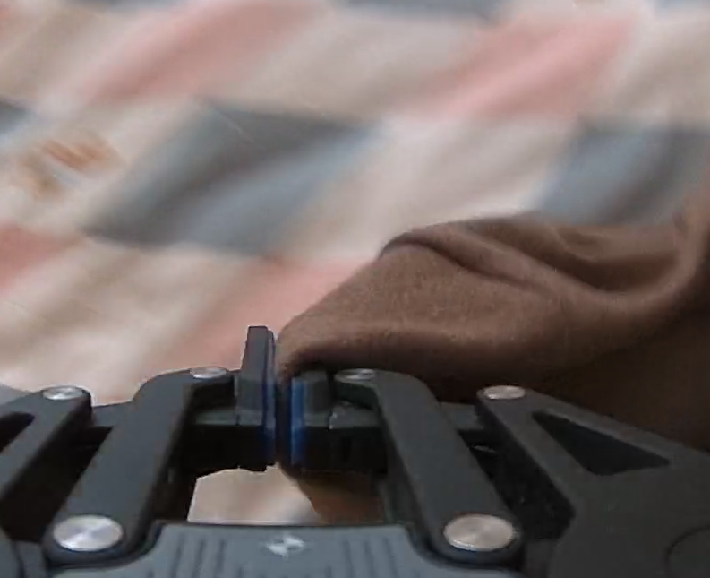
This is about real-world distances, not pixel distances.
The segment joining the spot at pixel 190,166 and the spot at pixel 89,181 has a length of 3.1 inches.
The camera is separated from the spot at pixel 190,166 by 18.6 inches.
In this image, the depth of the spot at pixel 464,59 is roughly 20.3 inches.
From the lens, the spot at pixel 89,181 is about 18.5 inches away.
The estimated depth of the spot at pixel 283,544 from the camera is 2.6 inches.
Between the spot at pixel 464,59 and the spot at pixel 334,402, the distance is 18.1 inches.
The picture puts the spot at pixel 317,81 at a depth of 19.8 inches.
